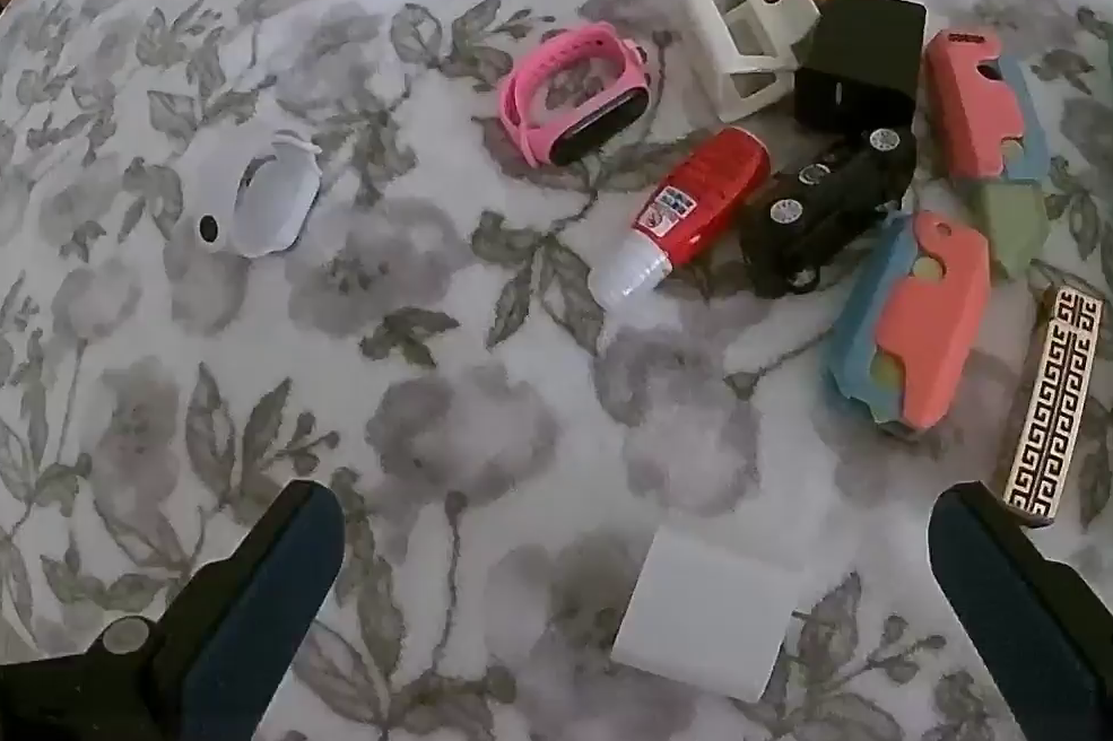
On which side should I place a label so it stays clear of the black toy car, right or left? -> left
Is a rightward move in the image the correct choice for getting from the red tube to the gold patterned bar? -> yes
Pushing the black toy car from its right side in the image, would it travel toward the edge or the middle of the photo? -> the middle
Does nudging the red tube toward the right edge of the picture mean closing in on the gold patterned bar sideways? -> yes
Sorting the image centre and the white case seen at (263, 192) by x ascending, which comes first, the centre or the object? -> the object
